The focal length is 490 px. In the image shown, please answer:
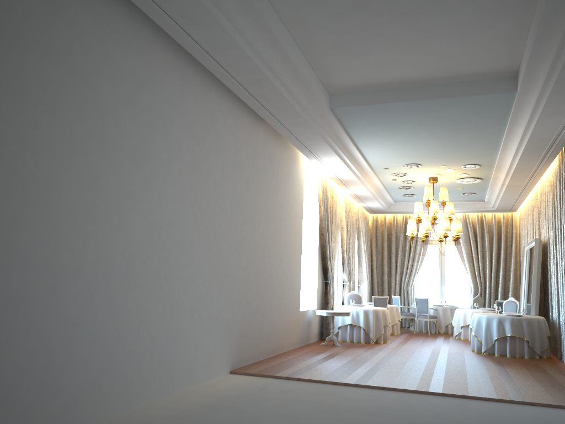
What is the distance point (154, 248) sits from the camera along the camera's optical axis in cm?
557

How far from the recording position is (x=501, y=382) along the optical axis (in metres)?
7.29

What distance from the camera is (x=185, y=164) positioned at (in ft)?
20.5

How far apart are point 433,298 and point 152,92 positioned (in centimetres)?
2079

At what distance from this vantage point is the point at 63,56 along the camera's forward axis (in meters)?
4.31

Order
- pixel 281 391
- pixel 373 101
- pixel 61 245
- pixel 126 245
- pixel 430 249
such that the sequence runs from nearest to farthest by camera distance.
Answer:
pixel 61 245
pixel 126 245
pixel 281 391
pixel 373 101
pixel 430 249

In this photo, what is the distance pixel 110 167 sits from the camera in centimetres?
488

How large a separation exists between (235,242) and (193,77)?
2571mm

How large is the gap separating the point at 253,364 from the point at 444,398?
313 cm

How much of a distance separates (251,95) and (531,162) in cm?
649

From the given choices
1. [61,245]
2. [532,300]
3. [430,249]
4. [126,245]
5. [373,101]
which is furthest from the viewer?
[430,249]

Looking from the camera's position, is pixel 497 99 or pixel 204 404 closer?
pixel 204 404

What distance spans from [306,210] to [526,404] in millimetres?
7256

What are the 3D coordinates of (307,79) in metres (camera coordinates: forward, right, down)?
(7.10, 0.36, -1.92)

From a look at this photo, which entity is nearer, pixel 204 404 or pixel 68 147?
pixel 68 147

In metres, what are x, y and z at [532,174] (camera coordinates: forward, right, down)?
(11.35, 5.81, -0.86)

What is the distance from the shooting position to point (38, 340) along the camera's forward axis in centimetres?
401

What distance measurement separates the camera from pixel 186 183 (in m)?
6.25

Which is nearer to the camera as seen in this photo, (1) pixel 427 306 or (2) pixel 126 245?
(2) pixel 126 245

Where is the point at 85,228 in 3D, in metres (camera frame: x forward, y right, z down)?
(4.54, -1.83, 0.16)

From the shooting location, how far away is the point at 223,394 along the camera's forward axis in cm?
598

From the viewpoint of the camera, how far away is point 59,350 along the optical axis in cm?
422

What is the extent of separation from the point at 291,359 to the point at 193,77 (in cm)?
515
